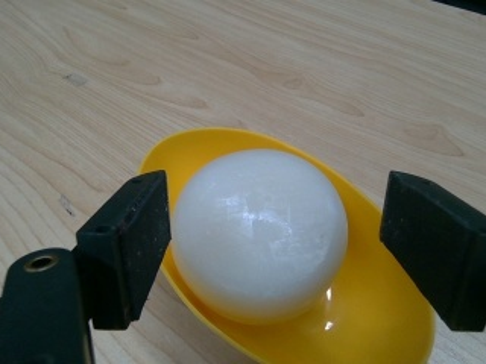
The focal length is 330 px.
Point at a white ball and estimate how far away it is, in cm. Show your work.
Pixel: (258, 226)
Edges: (173, 235), (347, 235)
Apparent size = 347 - 173 = 174 px
Real size ~ 6.2 cm
Depth = focal length * real size / apparent size = 330 * 6.2 / 174 = 11.8 cm
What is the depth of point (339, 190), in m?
0.133
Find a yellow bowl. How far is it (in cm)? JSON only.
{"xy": [368, 323], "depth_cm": 11.7}
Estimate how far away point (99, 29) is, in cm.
31.2
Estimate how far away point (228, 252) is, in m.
0.109
